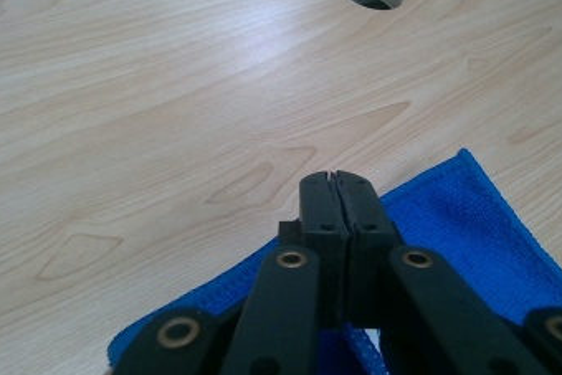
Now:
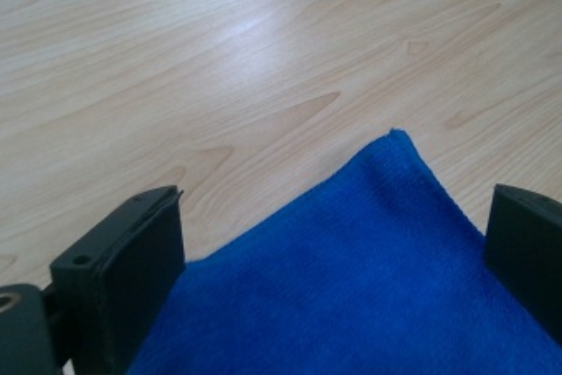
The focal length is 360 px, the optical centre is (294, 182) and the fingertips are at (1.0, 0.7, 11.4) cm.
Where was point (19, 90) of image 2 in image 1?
[108, 79]
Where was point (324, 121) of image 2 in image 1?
[398, 129]
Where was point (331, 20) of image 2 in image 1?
[396, 32]
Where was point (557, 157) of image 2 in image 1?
out of view
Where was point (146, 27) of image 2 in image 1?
[223, 26]
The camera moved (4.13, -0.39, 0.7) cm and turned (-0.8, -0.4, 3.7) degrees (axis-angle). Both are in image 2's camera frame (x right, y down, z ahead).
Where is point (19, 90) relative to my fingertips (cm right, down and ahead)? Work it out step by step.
In image 1: (108, 79)
Lens distortion: small
Without the rotation = (108, 79) rotated by (0.8, 0.4, -3.7) degrees = (104, 86)
Disparity in x = 104 - 19 = 85 px
Pixels from centre = 104 - 294 = -190 px
Depth = (focal length · move right - pixels from centre · move ahead) / disparity = (360 · 4.13 - (-190) · 0.7) / 85 = (1486.8 - (-133)) / 85 = 1619.8 / 85 = 19.1 cm
Right of the camera ≈ -14.8 cm
Down from the camera ≈ -4.9 cm
Offset = (right, down, depth) - fingertips = (-14.8, -4.9, 19.1) - (1.0, 0.7, 11.4) = (-15.8, -5.6, 7.7) cm
Is that point where the fingertips would close? no
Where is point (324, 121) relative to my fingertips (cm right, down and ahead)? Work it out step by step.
In image 1: (398, 129)
Lens distortion: small
Without the rotation = (398, 129) rotated by (0.8, 0.4, -3.7) degrees = (397, 117)
Disparity in x = 397 - 324 = 73 px
Pixels from centre = 397 - 294 = 103 px
Depth = (focal length · move right - pixels from centre · move ahead) / disparity = (360 · 4.13 - 103 · 0.7) / 73 = (1486.8 - 72.1) / 73 = 1414.7 / 73 = 19.4 cm
Right of the camera = (x - centre x) · depth / focal length = (324 - 294) · 19.4 / 360 = 1.6 cm
Down from the camera = (y - centre y) · depth / focal length = (121 - 182) · 19.4 / 360 = -3.3 cm
Offset = (right, down, depth) - fingertips = (1.6, -3.3, 19.4) - (1.0, 0.7, 11.4) = (0.6, -4.0, 8.0) cm
Is that point where the fingertips would close? no
